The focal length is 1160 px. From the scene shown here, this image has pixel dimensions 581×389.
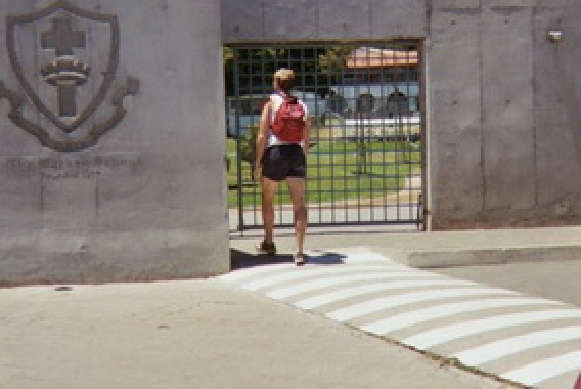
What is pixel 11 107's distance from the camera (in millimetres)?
10743

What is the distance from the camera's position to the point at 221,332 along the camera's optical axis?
8.77 metres

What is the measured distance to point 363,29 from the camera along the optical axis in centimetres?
1291

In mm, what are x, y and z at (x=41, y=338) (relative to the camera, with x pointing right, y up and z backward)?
(-1818, -1062, -8776)

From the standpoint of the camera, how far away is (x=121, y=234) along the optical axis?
10836 mm

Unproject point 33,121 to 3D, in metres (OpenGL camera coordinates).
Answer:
(-2.30, 0.65, -10.76)

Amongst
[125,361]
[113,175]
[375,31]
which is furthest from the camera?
[375,31]

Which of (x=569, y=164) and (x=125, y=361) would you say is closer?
(x=125, y=361)

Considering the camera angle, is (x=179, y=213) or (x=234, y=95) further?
(x=234, y=95)

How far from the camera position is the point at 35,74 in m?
10.7

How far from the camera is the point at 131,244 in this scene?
10.9m

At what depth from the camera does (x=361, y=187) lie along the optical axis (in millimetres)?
14999

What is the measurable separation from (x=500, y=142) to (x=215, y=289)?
168 inches

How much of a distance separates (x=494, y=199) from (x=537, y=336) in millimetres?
5204

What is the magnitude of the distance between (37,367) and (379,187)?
27.0ft

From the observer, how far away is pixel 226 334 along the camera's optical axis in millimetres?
8698

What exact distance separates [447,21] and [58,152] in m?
4.70

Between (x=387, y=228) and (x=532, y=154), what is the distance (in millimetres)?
1908

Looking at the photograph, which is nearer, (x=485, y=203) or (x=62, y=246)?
(x=62, y=246)

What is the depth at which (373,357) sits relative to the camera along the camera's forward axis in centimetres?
795

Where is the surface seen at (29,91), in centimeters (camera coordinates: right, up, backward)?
(-233, 93, -1073)

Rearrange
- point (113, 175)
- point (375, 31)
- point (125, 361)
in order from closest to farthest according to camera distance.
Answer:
point (125, 361) → point (113, 175) → point (375, 31)

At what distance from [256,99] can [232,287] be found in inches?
153
